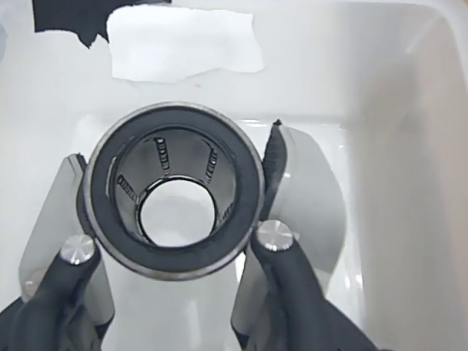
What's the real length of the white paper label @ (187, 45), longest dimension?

7.0 centimetres

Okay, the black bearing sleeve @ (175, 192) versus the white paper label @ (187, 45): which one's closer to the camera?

the white paper label

